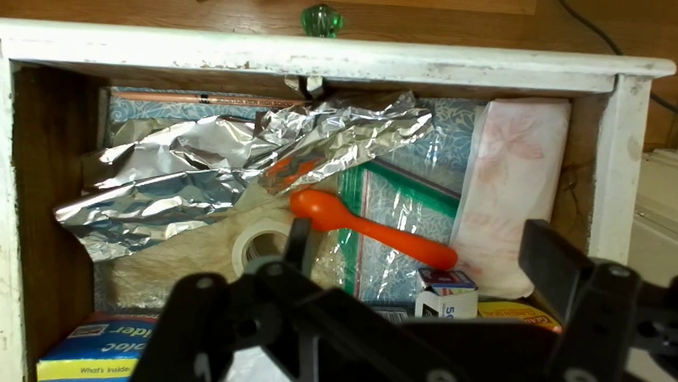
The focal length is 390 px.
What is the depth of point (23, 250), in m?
0.27
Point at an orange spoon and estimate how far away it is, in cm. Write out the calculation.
Location: (314, 205)
Opposite edges: (290, 200), (457, 256)
Size in pixels = √((457 - 290)² + (256 - 200)²) = 176 px
True size ≈ 15.7 cm
Depth = focal length · true size / size in pixels = 390 · 15.7 / 176 = 34.8 cm
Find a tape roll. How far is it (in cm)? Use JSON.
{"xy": [262, 244], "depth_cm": 34.9}
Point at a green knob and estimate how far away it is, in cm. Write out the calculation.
Location: (321, 19)
Opposite edges: (300, 18), (343, 22)
Size in pixels = √((343 - 300)² + (22 - 18)²) = 43 px
True size ≈ 3.0 cm
Depth = focal length · true size / size in pixels = 390 · 3.0 / 43 = 27.2 cm
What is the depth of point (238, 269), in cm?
30.1
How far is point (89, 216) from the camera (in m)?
0.30
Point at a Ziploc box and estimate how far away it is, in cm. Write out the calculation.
Location: (448, 295)
Opposite edges: (420, 292), (477, 295)
Size in pixels = √((477 - 420)² + (295 - 292)²) = 57 px
True size ≈ 4.6 cm
Depth = focal length · true size / size in pixels = 390 · 4.6 / 57 = 31.5 cm
